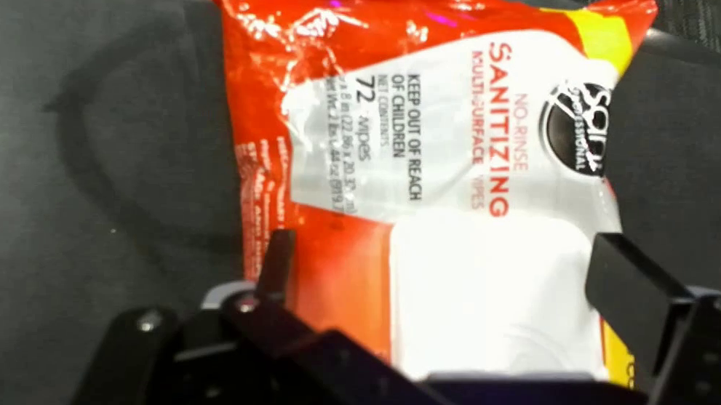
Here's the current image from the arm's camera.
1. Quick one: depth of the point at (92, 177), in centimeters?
17.9cm
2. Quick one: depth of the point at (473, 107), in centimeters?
16.6cm
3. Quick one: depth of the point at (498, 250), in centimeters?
16.6cm
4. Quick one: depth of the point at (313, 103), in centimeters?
16.2cm
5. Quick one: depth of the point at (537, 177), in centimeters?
16.7cm
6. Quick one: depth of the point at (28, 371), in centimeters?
17.4cm
